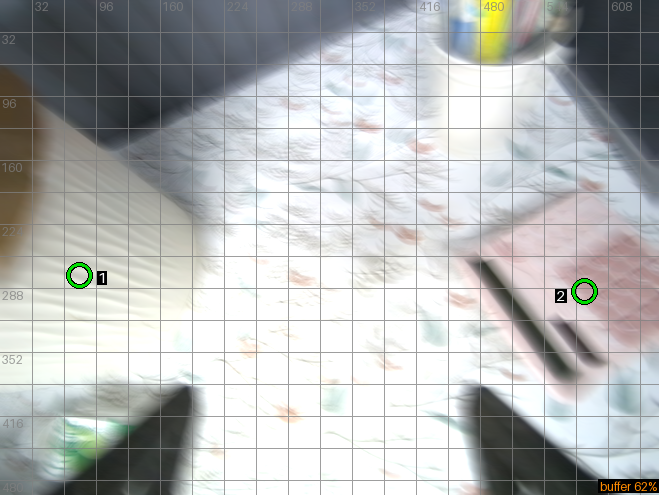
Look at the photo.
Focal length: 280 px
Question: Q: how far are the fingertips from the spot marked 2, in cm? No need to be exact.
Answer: 24 cm

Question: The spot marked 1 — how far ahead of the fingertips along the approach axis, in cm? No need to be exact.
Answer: 12 cm

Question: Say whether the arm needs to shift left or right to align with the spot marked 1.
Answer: left

